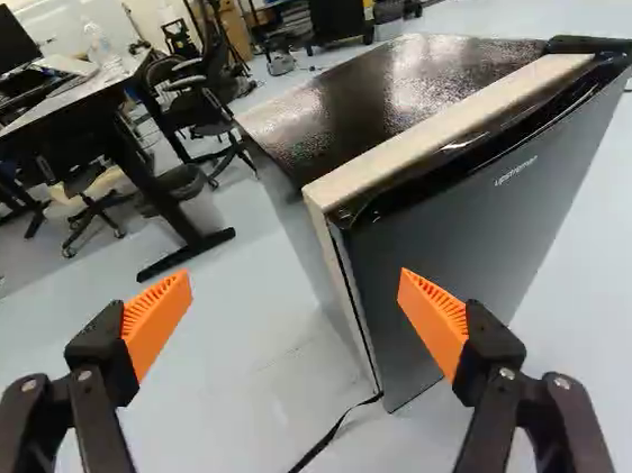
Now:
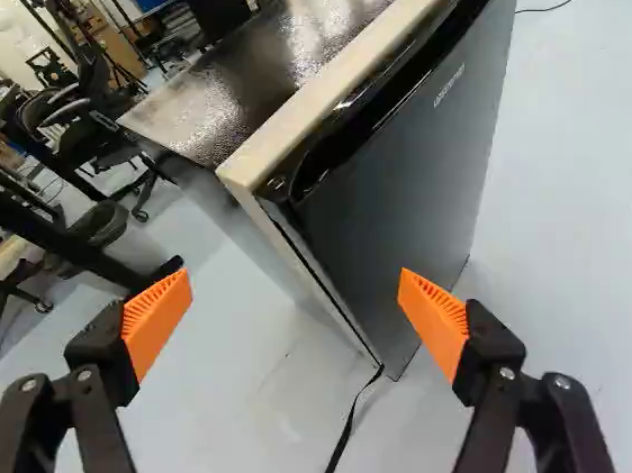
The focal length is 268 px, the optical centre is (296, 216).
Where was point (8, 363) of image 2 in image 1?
[75, 270]
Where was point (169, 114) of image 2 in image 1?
[275, 125]
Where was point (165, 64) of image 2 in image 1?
[272, 54]
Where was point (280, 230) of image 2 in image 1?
[335, 248]
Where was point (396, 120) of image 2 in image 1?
[454, 191]
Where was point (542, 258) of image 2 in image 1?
[586, 356]
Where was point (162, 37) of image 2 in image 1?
[276, 29]
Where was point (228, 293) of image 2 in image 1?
[264, 276]
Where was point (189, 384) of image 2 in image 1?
[209, 340]
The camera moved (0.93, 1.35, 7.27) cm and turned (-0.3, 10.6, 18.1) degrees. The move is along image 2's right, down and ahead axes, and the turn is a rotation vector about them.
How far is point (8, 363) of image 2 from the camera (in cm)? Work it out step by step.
In image 1: (75, 270)
Lens distortion: too large to triangulate
Depth by eye ≈ 136.3 cm
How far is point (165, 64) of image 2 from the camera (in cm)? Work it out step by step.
In image 1: (272, 54)
Lens distortion: small
Corrected for the turn = (272, 54) rotated by (0.3, -10.6, -18.1) degrees = (168, 68)
Shift in y = 68 − 64 = 4 px, too small to triangulate
Depth by eye ≈ 385.2 cm
